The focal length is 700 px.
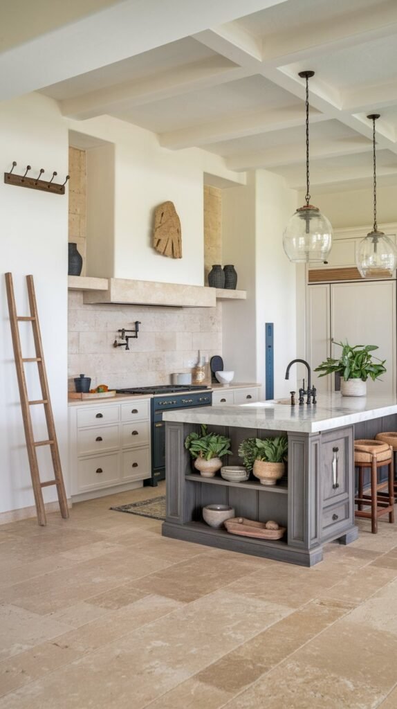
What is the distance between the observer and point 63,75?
4.18 meters

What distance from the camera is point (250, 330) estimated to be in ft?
27.3

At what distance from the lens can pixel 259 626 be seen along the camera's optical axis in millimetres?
3387

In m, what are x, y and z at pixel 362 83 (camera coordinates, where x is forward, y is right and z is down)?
(5.69, 1.33, -2.20)

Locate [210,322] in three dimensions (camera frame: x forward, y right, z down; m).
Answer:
(8.40, 0.15, -0.39)

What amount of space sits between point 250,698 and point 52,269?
13.0ft

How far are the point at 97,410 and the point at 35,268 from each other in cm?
136

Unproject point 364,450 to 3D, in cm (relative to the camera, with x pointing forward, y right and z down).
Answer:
(521, 124, 71)

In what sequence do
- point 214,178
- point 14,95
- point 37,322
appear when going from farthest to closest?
point 214,178 > point 37,322 > point 14,95

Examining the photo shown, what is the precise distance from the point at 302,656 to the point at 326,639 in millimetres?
234

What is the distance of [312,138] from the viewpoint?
708 centimetres

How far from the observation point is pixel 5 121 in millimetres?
5418

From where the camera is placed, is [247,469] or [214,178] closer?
[247,469]

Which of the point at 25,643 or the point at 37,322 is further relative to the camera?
the point at 37,322

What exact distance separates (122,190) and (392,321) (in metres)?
3.69

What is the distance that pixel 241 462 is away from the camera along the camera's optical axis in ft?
16.0

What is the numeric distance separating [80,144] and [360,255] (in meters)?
2.77

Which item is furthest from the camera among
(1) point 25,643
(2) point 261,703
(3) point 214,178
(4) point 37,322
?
(3) point 214,178

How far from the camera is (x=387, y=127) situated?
22.1 feet

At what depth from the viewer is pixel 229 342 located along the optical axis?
848 centimetres

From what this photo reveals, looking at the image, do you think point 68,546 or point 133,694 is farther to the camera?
point 68,546

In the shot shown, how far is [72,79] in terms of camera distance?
542cm

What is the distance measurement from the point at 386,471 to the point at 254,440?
2.20 m
